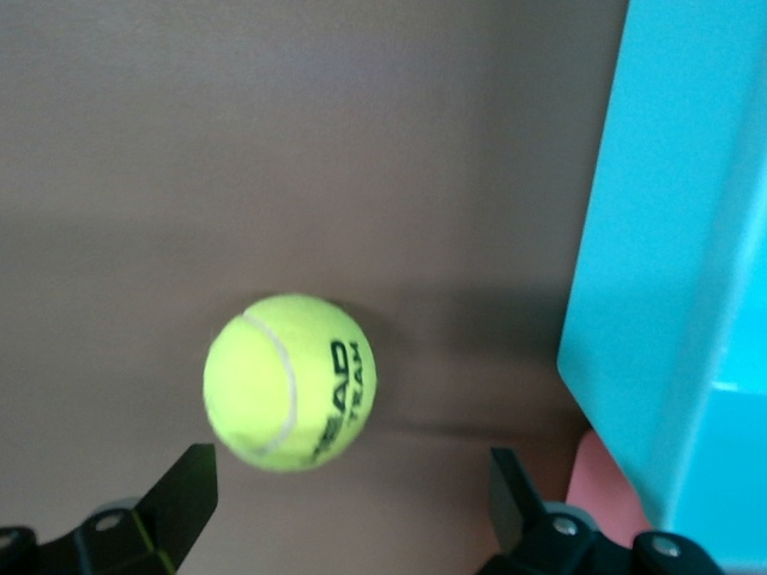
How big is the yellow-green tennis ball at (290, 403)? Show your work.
Physical size ≈ 6.3 cm
Edges: (290, 295), (290, 470)
Apparent size = 470 - 295 = 175 px
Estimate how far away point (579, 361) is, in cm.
19.2
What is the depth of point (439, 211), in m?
0.20
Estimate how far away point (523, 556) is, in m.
0.09
